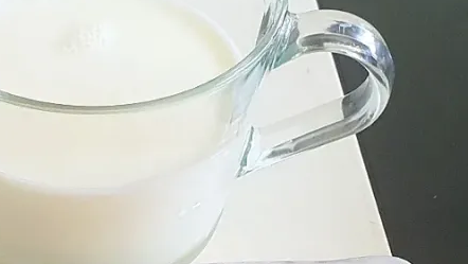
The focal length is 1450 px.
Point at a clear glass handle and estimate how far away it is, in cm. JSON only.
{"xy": [335, 110], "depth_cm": 41.6}
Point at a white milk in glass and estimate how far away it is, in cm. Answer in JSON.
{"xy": [73, 148], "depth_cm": 37.4}
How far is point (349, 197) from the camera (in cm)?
44.8
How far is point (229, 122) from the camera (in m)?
0.39
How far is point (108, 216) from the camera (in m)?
0.39
